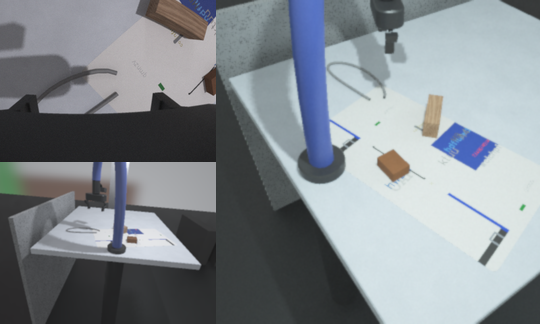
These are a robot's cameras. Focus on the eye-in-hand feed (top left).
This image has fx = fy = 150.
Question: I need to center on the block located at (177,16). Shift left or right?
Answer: right

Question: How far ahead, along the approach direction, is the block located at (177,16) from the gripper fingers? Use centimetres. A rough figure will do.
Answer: 9

